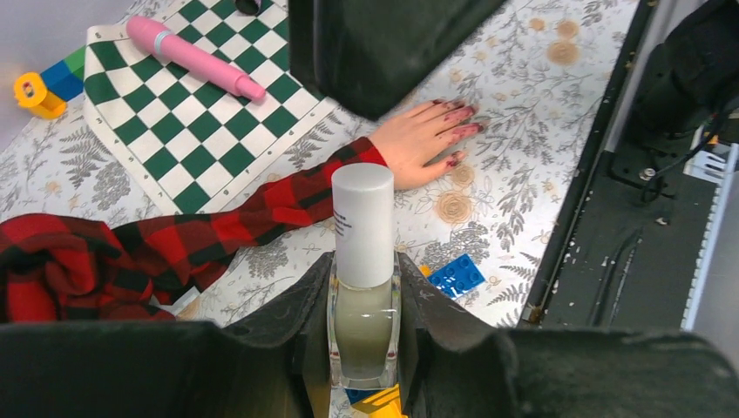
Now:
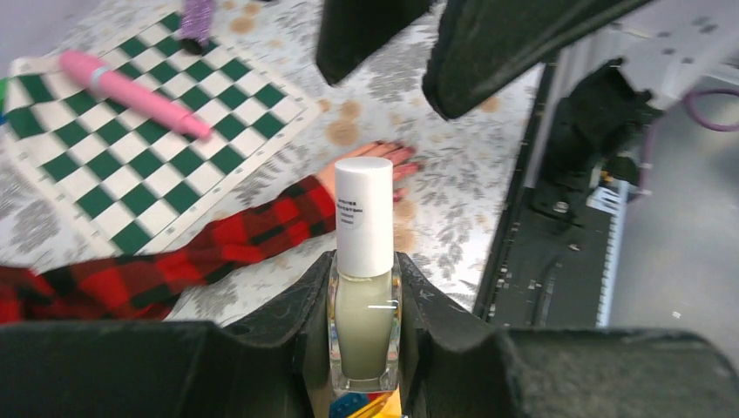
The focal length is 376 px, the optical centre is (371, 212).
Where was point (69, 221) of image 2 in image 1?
[138, 181]
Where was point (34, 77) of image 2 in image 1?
[106, 45]
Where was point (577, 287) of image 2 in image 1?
[661, 267]
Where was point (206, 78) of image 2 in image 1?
[259, 39]
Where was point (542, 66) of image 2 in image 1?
[636, 7]
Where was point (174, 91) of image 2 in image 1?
[230, 53]
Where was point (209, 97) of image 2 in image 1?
[263, 58]
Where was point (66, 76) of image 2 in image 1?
[133, 42]
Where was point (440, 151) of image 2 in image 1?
[505, 110]
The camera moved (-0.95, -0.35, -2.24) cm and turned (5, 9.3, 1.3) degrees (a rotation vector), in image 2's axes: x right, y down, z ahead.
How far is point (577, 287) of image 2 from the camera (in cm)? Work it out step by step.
In image 1: (661, 267)
Lens distortion: small
Corrected for the turn = (661, 267) rotated by (-5, -9.3, -1.3) degrees = (579, 288)
Parallax in x = 579 - 577 = 2 px, too small to triangulate
Depth by eye: about 44.3 cm
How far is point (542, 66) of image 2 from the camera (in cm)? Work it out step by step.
In image 1: (636, 7)
Lens distortion: small
Corrected for the turn = (636, 7) rotated by (-5, -9.3, -1.3) degrees = (542, 59)
Parallax in y = 59 - 66 = -7 px, too small to triangulate
Depth by eye: about 59.3 cm
